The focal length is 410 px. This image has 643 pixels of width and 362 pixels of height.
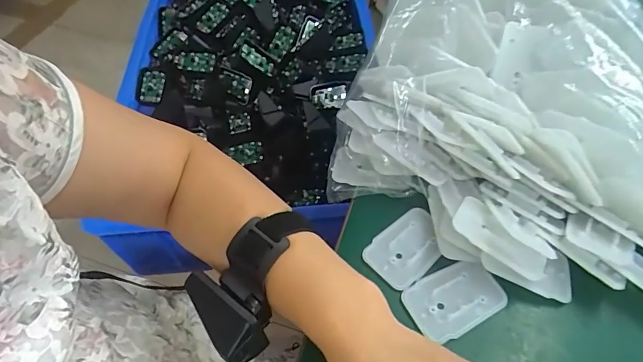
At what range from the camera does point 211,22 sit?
2.244ft

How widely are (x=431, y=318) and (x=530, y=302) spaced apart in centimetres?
7.3

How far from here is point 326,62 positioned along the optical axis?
0.637 m

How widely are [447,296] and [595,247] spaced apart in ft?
0.343

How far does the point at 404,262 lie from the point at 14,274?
0.240 metres

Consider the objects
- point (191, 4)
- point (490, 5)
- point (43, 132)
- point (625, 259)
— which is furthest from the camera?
point (191, 4)

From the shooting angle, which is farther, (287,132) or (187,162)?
(287,132)

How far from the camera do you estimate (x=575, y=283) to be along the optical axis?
0.290 metres

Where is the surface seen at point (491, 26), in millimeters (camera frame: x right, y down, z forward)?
(147, -133, 351)

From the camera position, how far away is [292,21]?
2.260 feet

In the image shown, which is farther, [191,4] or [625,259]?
[191,4]

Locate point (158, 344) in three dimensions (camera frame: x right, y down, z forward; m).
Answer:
(-0.142, 0.142, 0.353)

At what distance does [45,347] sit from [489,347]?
0.854 ft

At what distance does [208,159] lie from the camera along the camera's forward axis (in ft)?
0.998

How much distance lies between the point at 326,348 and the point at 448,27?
273 millimetres

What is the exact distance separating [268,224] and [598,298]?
9.19 inches

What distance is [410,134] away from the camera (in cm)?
34.7

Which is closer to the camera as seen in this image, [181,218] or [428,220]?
[181,218]

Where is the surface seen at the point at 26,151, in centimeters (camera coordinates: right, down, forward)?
(-14.3, -1.4, 19.7)

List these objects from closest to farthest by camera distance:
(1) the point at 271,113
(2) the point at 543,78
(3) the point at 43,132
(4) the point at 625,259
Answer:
(3) the point at 43,132
(4) the point at 625,259
(2) the point at 543,78
(1) the point at 271,113

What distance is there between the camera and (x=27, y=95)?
0.203 m

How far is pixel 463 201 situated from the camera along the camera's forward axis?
309mm

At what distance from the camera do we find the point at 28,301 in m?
0.196
